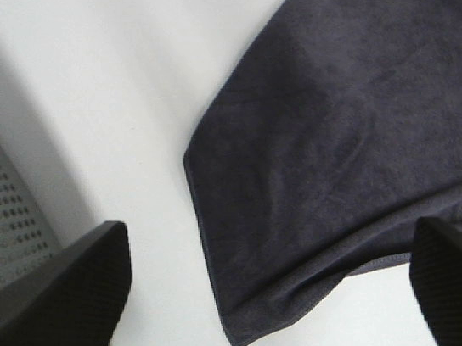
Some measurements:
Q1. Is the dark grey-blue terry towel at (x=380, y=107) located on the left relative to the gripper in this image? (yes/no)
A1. No.

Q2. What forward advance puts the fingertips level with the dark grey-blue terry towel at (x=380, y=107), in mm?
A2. About 275 millimeters, forward only.

